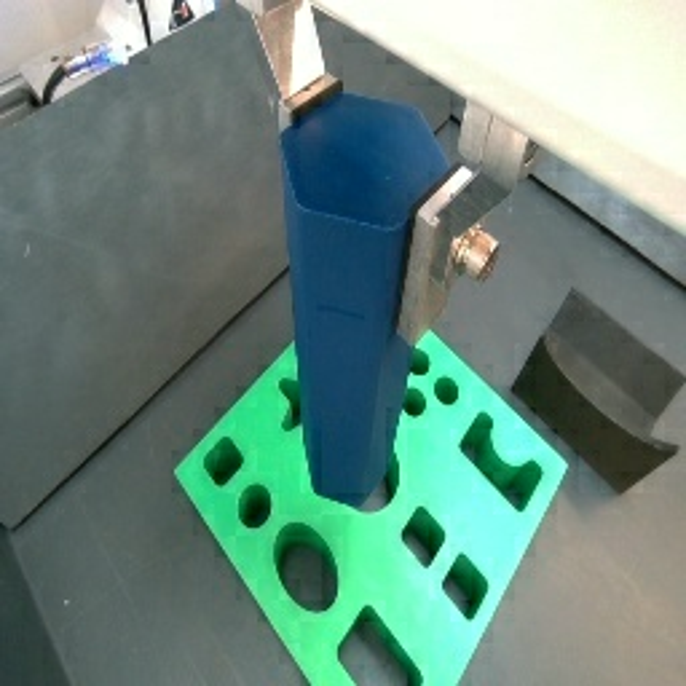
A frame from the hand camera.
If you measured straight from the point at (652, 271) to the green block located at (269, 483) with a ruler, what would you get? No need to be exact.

Approximately 490 millimeters

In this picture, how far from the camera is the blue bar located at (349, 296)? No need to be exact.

Approximately 131 millimeters

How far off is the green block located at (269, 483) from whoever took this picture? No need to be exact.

Approximately 333 millimeters

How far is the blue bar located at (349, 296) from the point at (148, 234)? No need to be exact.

Approximately 330 millimeters

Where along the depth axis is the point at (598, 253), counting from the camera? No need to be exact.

Approximately 513 millimeters

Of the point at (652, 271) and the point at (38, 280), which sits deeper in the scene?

The point at (652, 271)

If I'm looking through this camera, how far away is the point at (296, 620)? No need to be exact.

Approximately 290 millimeters

